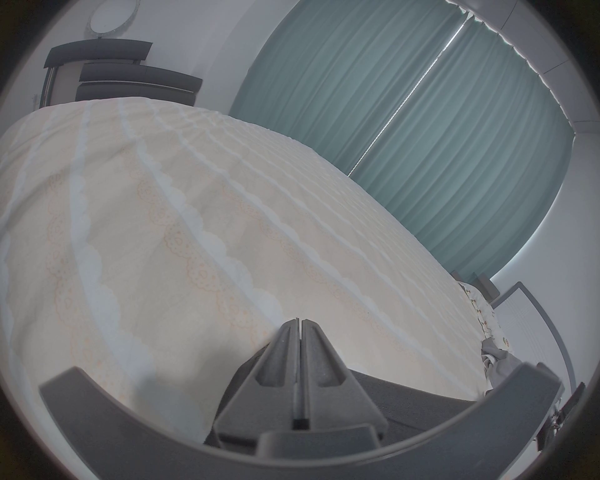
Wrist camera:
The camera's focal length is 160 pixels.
Q: Which would the camera see as farther away: the point at 372,268 or the point at 433,186? Reply in plain English.
A: The more distant is the point at 433,186.
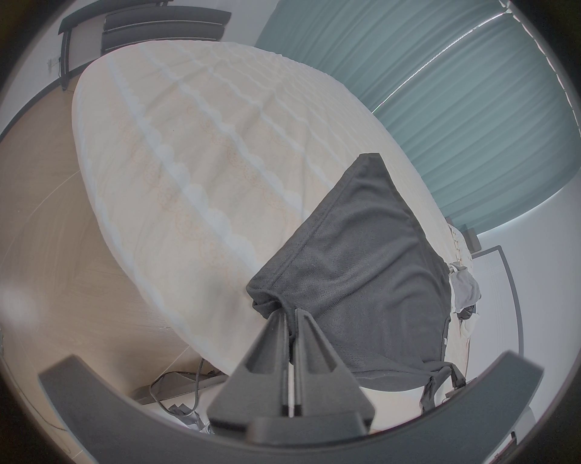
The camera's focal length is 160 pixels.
Q: Which would the camera see as farther away: the point at 355,269 or the point at 388,157? Reply in plain English.
A: The more distant is the point at 388,157.
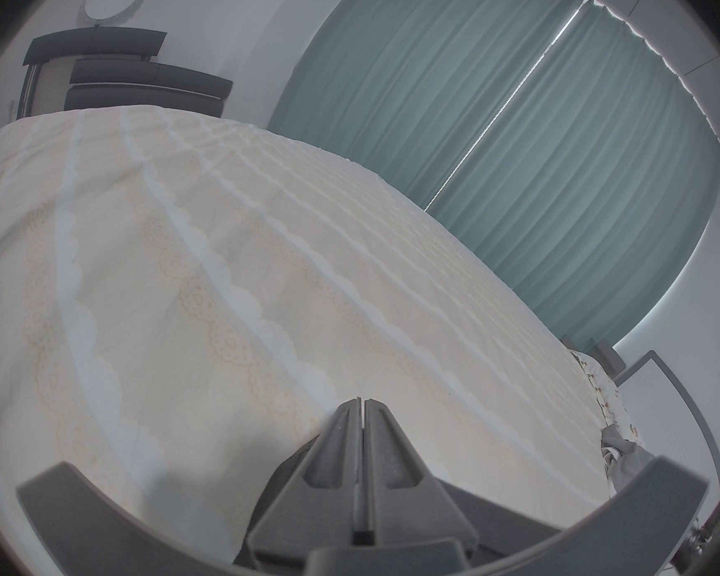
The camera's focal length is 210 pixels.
Q: Which would the camera see as farther away: the point at 186,349 or the point at 528,175? Reply in plain English.
A: The more distant is the point at 528,175.
